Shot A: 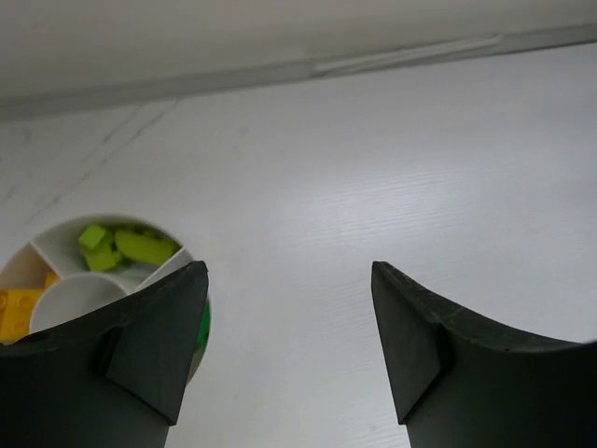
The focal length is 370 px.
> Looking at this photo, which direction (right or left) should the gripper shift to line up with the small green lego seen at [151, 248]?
left
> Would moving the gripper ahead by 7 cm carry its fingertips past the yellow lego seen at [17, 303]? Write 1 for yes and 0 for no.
1
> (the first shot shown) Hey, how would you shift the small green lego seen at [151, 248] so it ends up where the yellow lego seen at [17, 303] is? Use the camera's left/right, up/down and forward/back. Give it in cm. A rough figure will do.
left: 6, down: 3, back: 6
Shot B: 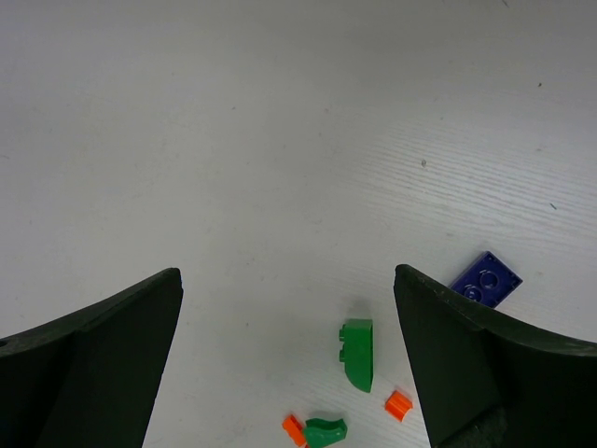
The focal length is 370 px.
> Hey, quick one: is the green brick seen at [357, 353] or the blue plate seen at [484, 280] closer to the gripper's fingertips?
green brick
